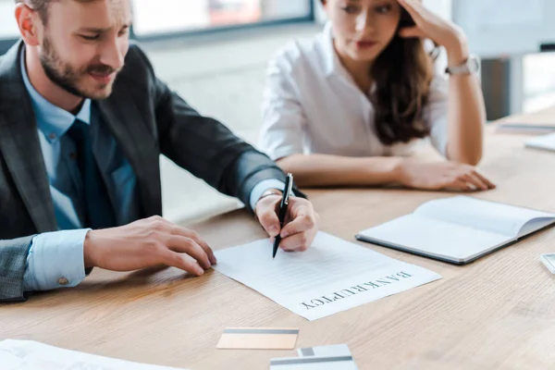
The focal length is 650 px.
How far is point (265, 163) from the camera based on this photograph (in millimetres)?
1454

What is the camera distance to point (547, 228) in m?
1.20

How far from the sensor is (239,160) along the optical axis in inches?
59.0

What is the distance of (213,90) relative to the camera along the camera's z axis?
2881 millimetres

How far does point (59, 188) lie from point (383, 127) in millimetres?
930

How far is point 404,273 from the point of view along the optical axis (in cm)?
102

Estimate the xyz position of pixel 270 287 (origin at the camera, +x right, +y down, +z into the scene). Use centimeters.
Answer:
(-1, 16, 99)

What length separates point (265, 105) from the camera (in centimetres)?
184

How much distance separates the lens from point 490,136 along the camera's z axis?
207cm

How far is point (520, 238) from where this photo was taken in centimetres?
116

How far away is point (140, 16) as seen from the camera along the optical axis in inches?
113

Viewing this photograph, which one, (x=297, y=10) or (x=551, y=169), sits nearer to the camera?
(x=551, y=169)

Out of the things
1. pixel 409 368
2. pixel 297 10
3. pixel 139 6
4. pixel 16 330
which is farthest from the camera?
pixel 297 10

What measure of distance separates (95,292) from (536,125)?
1623mm

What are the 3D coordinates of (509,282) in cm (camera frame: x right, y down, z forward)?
(35, 15, 97)

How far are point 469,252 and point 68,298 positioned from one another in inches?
25.6

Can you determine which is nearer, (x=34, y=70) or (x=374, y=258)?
(x=374, y=258)

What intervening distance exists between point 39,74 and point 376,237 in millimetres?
779

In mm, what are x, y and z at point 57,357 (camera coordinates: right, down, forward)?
(-271, 213, 796)

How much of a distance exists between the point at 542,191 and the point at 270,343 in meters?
0.88

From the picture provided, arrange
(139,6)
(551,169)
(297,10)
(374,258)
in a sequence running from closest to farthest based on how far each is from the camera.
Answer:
1. (374,258)
2. (551,169)
3. (139,6)
4. (297,10)

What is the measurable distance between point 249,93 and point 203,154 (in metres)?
1.57

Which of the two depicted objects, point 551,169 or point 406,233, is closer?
point 406,233
